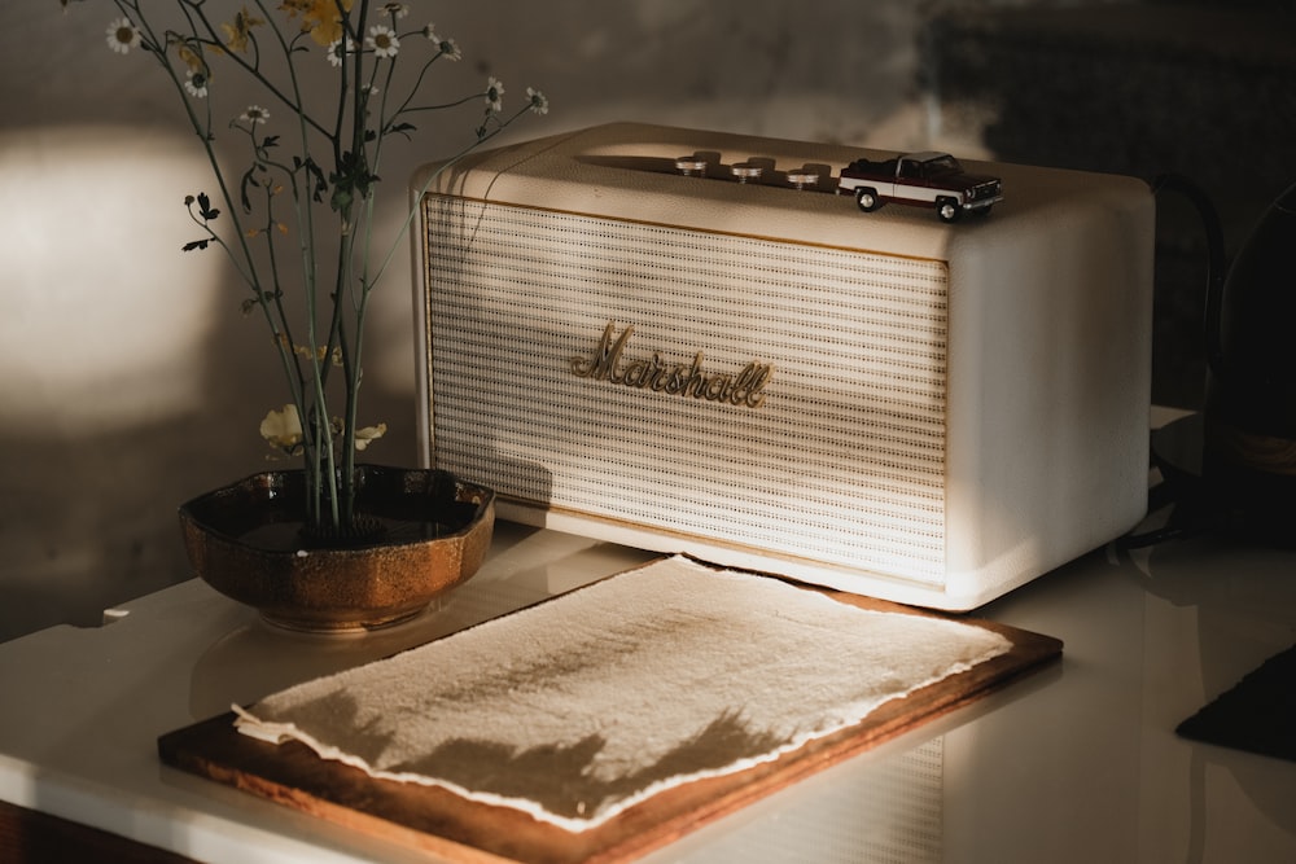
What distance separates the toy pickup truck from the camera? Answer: 1.48m
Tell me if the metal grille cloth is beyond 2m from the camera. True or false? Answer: False
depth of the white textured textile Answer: 1.38m
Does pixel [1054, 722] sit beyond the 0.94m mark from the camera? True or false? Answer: True
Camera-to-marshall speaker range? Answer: 1.53m
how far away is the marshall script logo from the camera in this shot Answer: 1.57m
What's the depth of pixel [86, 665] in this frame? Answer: 1.46m
